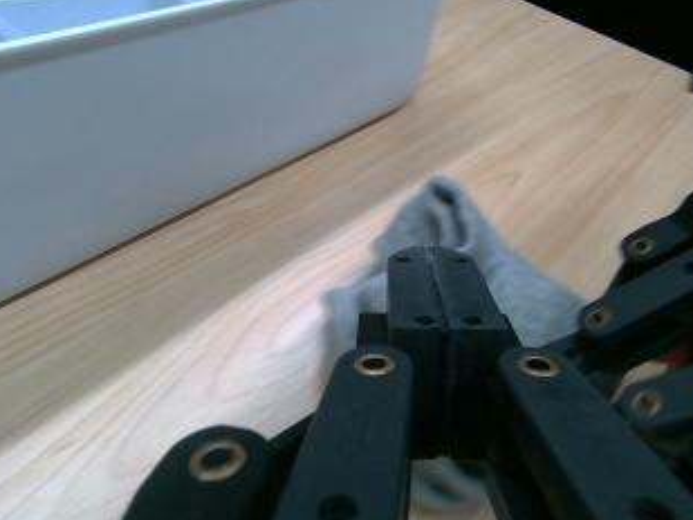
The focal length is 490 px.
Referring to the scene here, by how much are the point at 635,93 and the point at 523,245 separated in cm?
19.9

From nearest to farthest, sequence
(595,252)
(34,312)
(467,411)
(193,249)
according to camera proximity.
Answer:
(467,411)
(34,312)
(193,249)
(595,252)

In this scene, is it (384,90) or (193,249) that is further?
(384,90)

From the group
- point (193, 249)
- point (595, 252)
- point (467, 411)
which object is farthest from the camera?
point (595, 252)

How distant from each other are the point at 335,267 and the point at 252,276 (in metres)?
0.03

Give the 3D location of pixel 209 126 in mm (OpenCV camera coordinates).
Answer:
(-47, -46, 171)

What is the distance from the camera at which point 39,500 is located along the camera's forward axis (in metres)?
0.12

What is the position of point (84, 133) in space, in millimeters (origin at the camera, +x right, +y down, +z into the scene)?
(-72, -35, 139)

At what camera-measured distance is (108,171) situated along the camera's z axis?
153 millimetres

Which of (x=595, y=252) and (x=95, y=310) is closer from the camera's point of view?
(x=95, y=310)

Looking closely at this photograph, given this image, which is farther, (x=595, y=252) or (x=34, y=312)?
(x=595, y=252)

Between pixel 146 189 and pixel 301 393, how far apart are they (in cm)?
8.6

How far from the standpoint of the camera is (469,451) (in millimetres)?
76

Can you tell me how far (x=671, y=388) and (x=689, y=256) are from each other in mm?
39

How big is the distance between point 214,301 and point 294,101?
0.09 meters

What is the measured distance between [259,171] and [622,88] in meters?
0.26

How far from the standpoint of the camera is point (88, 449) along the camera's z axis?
0.433 feet

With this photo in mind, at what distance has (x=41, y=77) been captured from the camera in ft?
0.40

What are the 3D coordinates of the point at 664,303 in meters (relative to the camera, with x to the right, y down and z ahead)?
(0.070, 0.010, 0.102)

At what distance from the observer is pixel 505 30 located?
0.36 m

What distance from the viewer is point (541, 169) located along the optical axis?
0.24m

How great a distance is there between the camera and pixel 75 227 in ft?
0.52

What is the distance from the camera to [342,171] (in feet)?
0.73
